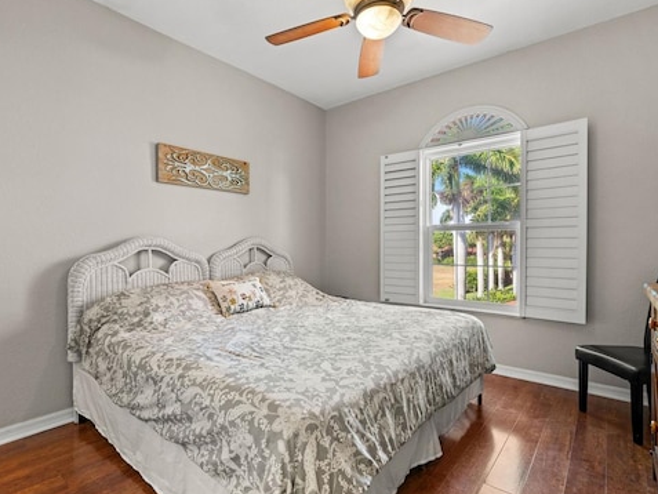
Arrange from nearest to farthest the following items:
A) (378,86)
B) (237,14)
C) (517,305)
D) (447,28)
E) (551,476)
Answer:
1. (551,476)
2. (447,28)
3. (237,14)
4. (517,305)
5. (378,86)

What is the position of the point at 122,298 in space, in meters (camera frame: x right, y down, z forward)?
(-1.34, 0.33, 2.23)

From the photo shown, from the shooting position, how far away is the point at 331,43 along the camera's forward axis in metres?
3.00

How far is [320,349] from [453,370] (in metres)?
0.78

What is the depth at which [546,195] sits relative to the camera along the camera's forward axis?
3030 millimetres

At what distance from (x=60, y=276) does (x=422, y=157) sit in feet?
10.6

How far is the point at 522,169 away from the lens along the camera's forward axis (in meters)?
3.15

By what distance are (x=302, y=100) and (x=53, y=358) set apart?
11.2 feet

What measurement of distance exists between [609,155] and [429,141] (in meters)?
1.40

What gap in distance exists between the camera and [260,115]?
11.9 ft

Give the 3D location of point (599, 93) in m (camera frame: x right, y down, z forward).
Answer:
(2.02, -1.15, 2.86)

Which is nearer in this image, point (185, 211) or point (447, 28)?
point (447, 28)

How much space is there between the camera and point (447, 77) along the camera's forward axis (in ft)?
11.5

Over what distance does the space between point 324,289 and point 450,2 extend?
3.02 meters

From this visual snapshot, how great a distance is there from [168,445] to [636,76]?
12.3 ft

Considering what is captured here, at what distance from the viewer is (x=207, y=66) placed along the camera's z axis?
3140 mm

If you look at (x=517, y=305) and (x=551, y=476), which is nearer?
(x=551, y=476)

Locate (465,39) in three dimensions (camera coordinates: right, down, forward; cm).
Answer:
(83, -127, 228)

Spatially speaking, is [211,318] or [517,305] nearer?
[211,318]

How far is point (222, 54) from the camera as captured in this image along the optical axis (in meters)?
3.14

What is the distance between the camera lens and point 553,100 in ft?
9.97

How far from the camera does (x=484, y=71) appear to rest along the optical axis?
10.9 ft

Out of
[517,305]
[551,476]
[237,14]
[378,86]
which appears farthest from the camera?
[378,86]
